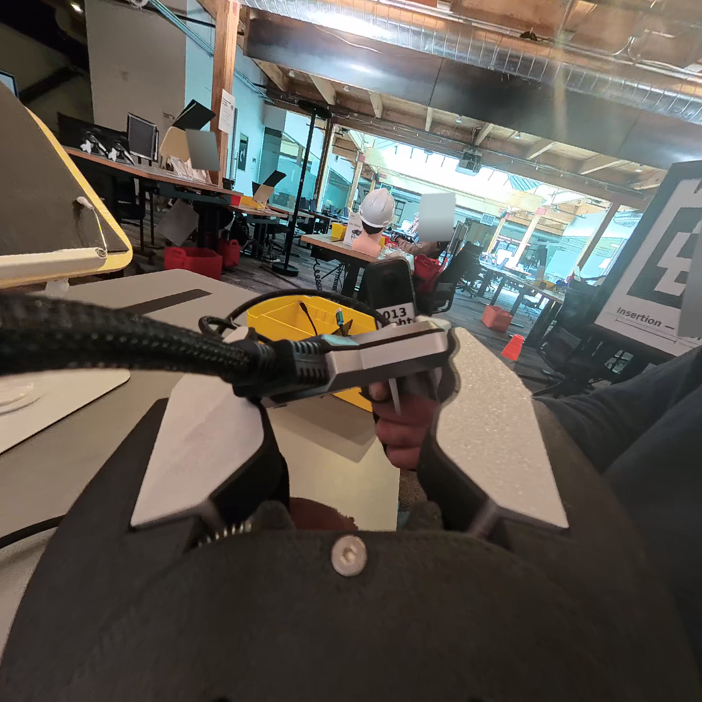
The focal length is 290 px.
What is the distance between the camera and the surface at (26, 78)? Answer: It's roughly 4.99 m from the lens.
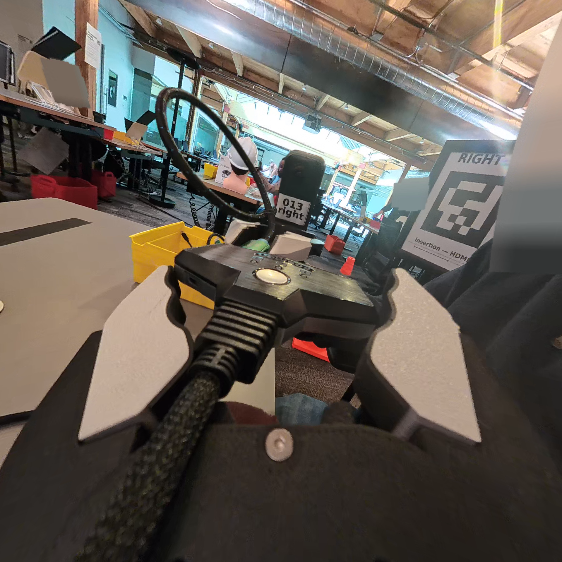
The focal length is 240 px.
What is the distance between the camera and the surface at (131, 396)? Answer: It's roughly 0.06 m from the lens.
